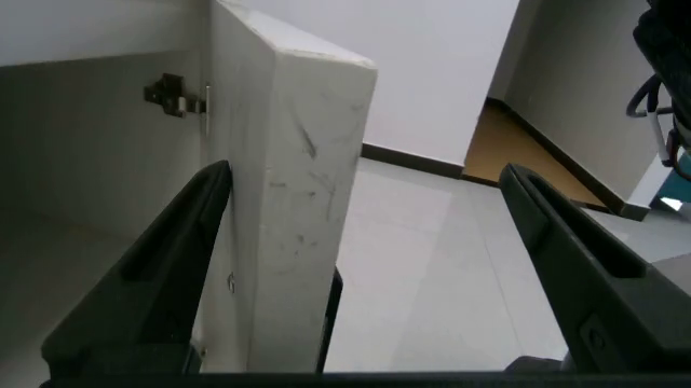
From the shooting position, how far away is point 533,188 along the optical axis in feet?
0.36

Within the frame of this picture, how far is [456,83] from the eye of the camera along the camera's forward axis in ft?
5.87

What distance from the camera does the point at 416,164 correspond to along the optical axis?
2010 mm

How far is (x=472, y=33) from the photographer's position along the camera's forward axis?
1.67 meters

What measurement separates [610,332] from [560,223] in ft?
0.10

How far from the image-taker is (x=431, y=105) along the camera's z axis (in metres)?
1.83

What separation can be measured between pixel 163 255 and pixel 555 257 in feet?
0.34

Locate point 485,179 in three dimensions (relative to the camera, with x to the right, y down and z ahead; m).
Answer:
(0.818, -0.106, 2.054)

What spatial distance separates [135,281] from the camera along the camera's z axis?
7.7 centimetres

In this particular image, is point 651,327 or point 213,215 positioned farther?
point 213,215

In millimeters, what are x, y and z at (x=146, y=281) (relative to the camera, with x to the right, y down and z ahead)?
(-44, 19, 78)

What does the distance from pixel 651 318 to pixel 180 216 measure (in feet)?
0.37

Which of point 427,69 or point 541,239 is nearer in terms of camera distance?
point 541,239

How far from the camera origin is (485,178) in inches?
80.87

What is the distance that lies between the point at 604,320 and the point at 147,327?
0.10m

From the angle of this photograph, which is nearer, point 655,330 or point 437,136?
point 655,330

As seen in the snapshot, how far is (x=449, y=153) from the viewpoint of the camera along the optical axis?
1.98 m
